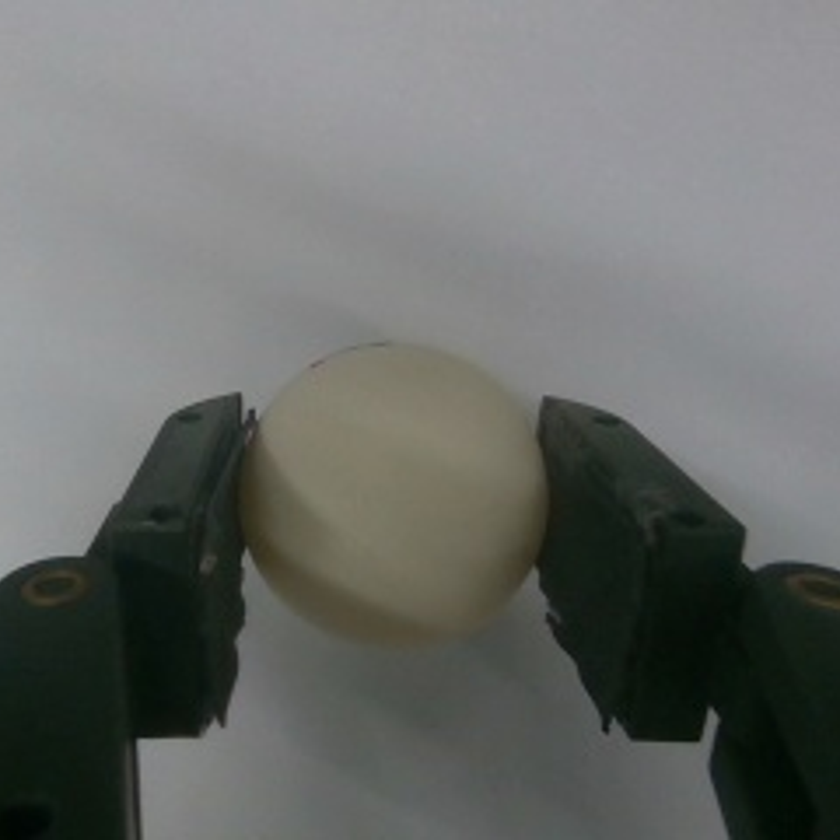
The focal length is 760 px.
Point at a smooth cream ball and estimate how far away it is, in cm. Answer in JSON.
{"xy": [393, 481], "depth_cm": 8.8}
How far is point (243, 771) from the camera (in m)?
0.132
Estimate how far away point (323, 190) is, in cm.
16.8
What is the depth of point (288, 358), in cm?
15.6
